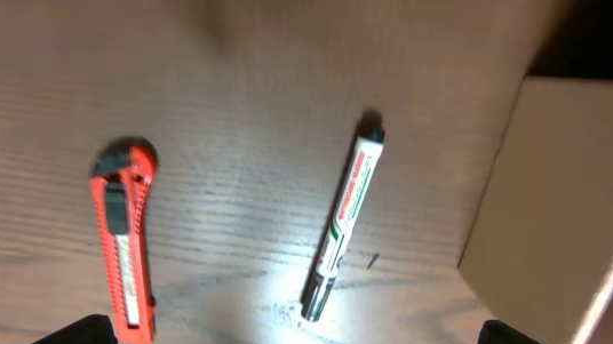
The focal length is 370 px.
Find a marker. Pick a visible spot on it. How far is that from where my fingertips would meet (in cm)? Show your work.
Where the fingertips would meet: at (288, 338), depth ≈ 9.5 cm
Marker: at (369, 142), depth ≈ 21.3 cm
Forward = object depth - fingertip depth = 21.3 - 9.5 = 11.8 cm
Right of the fingertips ≈ 4.5 cm
Down from the fingertips ≈ -7.1 cm
Distance = sqrt(forward^2 + right^2 + down^2) = sqrt(11.8^2 + 4.5^2 + (-7.1)^2) = 14.5 cm
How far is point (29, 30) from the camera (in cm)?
19.5
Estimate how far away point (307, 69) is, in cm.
20.9
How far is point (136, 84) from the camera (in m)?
0.208
